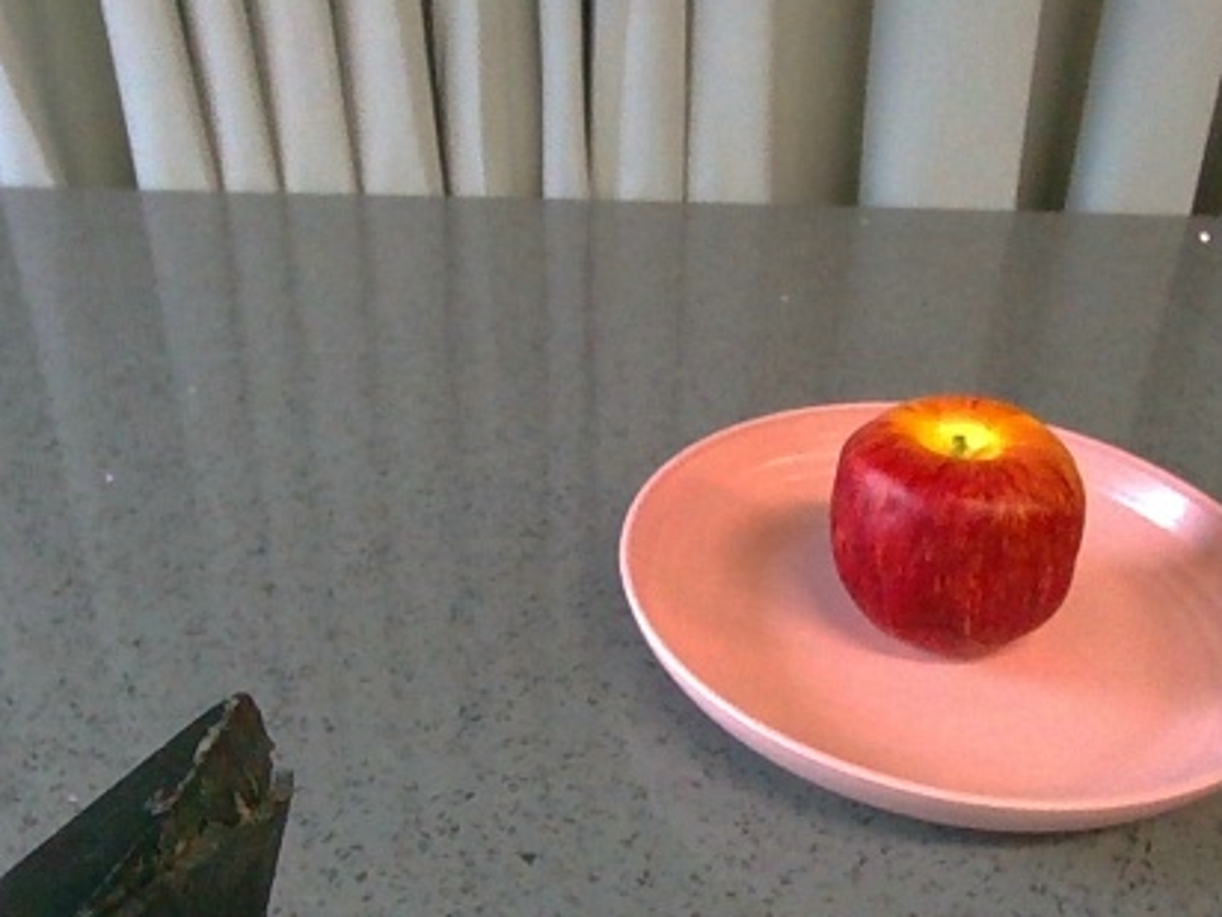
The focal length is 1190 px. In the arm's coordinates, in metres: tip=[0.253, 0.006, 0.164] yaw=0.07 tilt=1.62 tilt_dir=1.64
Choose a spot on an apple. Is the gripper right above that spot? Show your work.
Apple: pixel (956, 517)
Going straight down, the gripper lands: below the picture
Offset right in the picture ≈ 0.079 m
Offset up in the picture ≈ 0.188 m
Picture right, in the arm's axes = (cos(yaw), sin(yaw)) = (cos(0.07), sin(0.07)) = (0.998, 0.070)
Picture up, in the arm's axes = (-sin(yaw), cos(yaw)) = (-0.070, 0.998)
Move = offset right × picture right + offset up × picture up = 0.079 × (0.998, 0.070) + 0.188 × (-0.070, 0.998) = (0.066, 0.193) m
New position = tip + move = (0.253, 0.006) + (0.066, 0.193) = (0.319, 0.199) m
Length of the move = √(0.066² + 0.193²) = 0.204 m
Lined up (within 0.02 m)? 0.204 ≥ 0.02, so no
